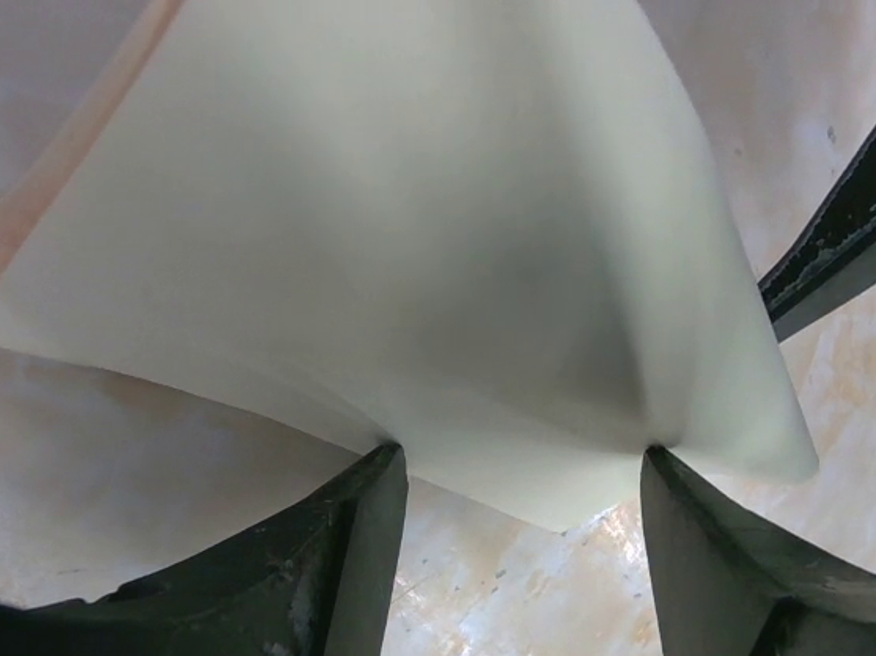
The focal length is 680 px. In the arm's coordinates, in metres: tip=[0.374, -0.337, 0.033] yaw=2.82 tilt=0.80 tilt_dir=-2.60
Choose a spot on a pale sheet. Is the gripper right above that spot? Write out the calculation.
Pale sheet: pixel (386, 235)
Going straight down, the gripper lands at: (490, 450)
Error right in the picture ≈ -0.023 m
Error up in the picture ≈ 0.050 m
Picture right, in the arm's axes = (cos(yaw), sin(yaw)) = (cos(2.82), sin(2.82)) = (-0.949, 0.316)
Picture up, in the arm's axes = (-sin(yaw), cos(yaw)) = (-0.316, -0.949)
Move = error right × picture right + error up × picture up = -0.023 × (-0.949, 0.316) + 0.050 × (-0.316, -0.949) = (0.006, -0.055) m
New position = tip + move = (0.374, -0.337) + (0.006, -0.055) = (0.380, -0.392) m
Distance to move = √(0.006² + (-0.055)²) = 0.055 m
Lined up (within 0.02 m)? 0.055 ≥ 0.02, so no
